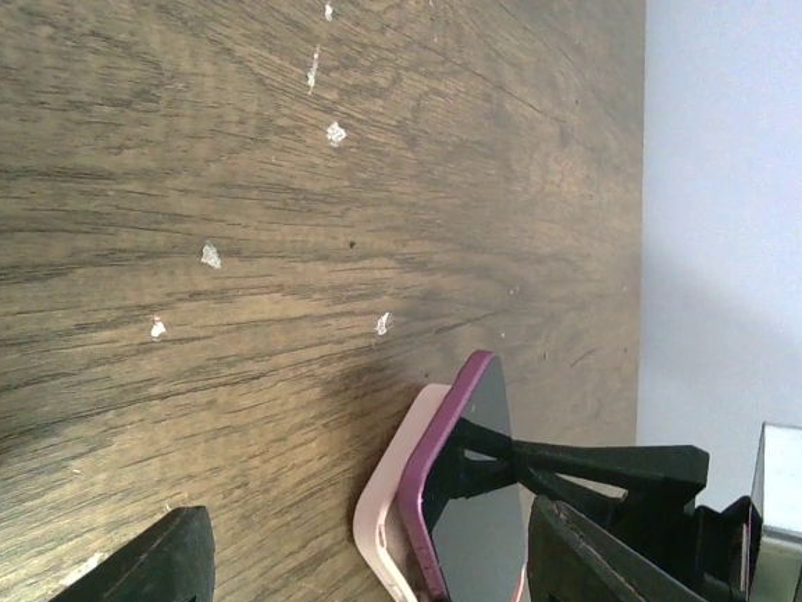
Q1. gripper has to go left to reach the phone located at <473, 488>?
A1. no

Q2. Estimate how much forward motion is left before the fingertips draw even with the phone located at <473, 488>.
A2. 0.095 m.

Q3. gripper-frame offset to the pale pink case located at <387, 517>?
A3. Right 0.006 m; down 0.054 m; forward 0.062 m.

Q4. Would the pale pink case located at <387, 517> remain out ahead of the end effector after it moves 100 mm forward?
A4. no

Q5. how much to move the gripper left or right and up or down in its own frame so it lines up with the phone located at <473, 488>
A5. Right 0.041 m; down 0.070 m.

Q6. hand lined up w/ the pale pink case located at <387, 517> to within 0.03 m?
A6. no

